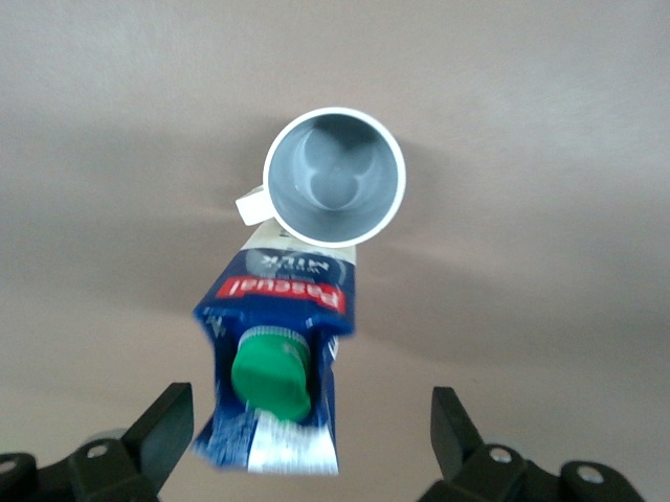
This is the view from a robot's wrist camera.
Operator: In this wrist-cam shot, should you move up or down to point straight at the white mug?
Robot: up
Operator: Which way, and how far, should the hand shift sideways to be centered on the white mug?
Robot: 0.5 centimeters to the right
Operator: if the hand moves 7 centimeters straight ahead, does it still fall short of the white mug
Robot: yes
